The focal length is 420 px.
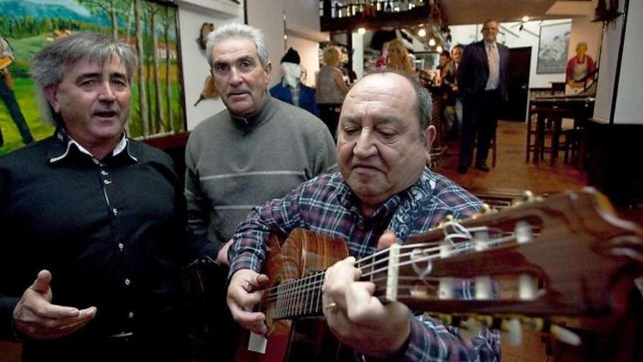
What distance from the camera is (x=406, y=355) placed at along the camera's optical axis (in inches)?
28.5

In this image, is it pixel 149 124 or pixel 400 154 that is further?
pixel 149 124

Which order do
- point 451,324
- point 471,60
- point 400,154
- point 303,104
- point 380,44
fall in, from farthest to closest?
point 380,44
point 471,60
point 303,104
point 400,154
point 451,324

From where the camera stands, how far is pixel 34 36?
2.00 metres

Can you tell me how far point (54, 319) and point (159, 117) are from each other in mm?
2174

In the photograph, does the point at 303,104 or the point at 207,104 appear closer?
the point at 207,104

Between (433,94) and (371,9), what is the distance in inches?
129

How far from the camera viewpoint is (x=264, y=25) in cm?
458

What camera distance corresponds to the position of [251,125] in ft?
5.99

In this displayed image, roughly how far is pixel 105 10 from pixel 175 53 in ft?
2.22

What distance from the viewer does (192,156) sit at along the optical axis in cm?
187

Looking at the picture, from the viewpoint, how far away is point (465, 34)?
16.7 meters

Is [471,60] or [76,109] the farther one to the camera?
[471,60]

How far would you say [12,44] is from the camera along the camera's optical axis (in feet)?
6.28

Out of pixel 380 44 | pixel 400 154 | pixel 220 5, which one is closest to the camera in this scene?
pixel 400 154

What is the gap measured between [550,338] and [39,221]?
2.18 m

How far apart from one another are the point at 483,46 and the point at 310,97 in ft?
7.74

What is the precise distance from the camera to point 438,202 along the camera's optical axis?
3.55 feet

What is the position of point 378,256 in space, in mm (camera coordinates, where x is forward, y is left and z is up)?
(756, -102, -135)

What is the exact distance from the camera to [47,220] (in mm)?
1180

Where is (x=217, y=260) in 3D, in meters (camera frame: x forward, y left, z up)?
(1.59, 0.39, -0.30)

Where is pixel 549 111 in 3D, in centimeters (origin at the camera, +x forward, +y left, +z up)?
(595, -322, 98)

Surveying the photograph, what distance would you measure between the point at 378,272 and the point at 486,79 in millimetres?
4963
